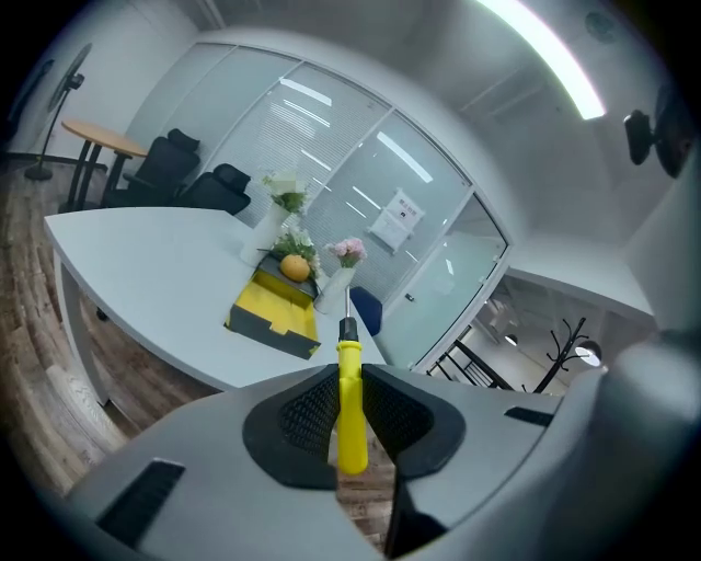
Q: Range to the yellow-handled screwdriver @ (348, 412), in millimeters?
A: ~95 mm
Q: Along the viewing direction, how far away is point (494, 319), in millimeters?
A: ~3310 mm
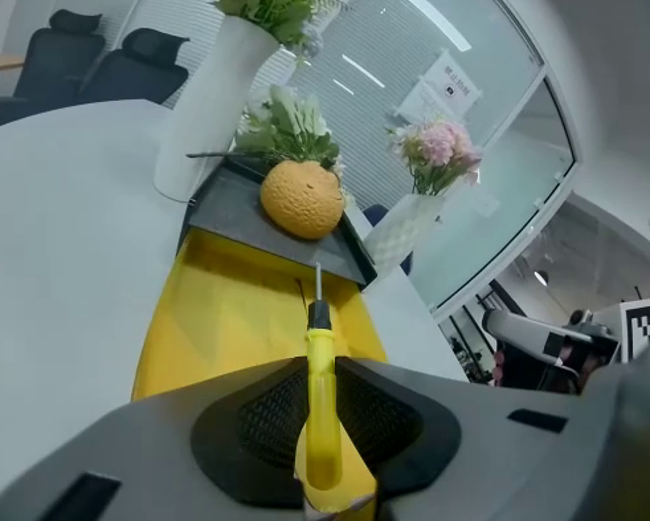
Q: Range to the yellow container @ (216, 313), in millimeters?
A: ~158 mm
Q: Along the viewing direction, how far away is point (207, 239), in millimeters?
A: ~185 mm
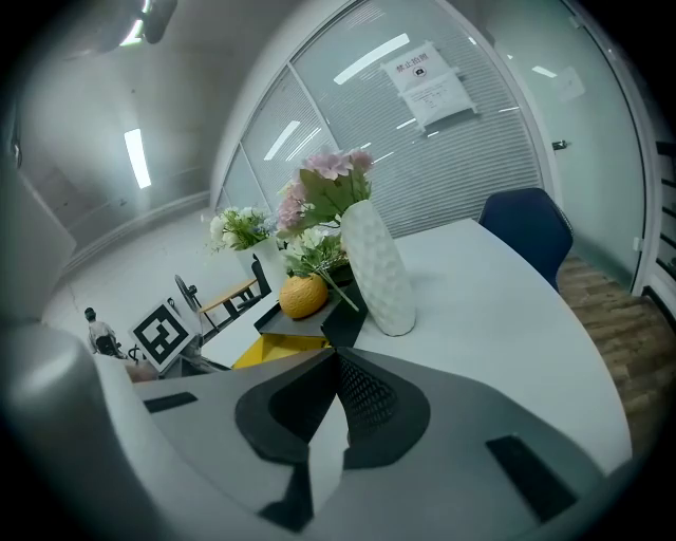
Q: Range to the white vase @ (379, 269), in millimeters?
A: ~197 mm
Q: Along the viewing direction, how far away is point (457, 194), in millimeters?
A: ~711 mm
